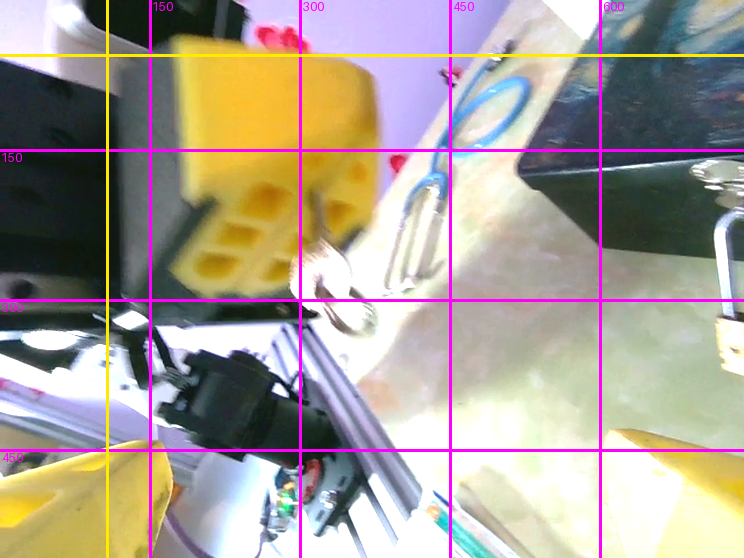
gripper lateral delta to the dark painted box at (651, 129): Right: 12 cm
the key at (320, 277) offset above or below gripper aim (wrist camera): Up: 2 cm
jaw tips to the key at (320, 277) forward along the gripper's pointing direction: 4 cm
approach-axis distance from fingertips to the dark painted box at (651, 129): 14 cm
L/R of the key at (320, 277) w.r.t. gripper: Left
